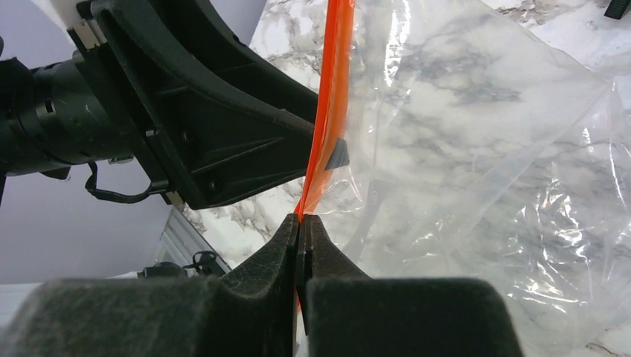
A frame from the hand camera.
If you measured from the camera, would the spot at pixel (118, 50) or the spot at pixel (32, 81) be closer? the spot at pixel (118, 50)
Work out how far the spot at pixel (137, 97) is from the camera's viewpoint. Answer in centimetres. 14.4 centimetres
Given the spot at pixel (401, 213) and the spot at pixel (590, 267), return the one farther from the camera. the spot at pixel (401, 213)
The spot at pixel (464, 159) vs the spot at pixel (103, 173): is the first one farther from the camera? no
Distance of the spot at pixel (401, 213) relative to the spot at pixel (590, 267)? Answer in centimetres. 17.4 centimetres
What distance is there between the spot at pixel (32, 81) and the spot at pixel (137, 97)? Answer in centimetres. 6.4 centimetres
